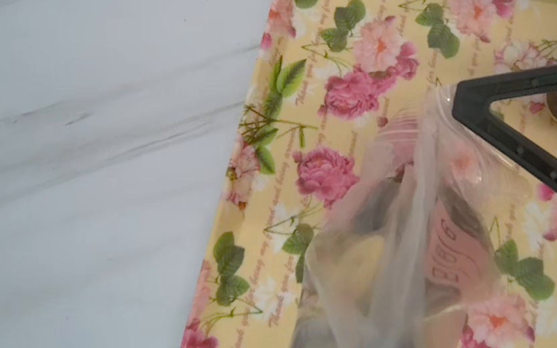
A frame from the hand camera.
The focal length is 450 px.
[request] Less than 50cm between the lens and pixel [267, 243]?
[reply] yep
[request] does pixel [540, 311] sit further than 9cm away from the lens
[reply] yep
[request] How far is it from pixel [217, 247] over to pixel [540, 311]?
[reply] 18cm
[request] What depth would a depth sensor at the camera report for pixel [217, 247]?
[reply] 26cm
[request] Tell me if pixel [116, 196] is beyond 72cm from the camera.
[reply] nope
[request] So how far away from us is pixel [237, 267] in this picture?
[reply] 27cm
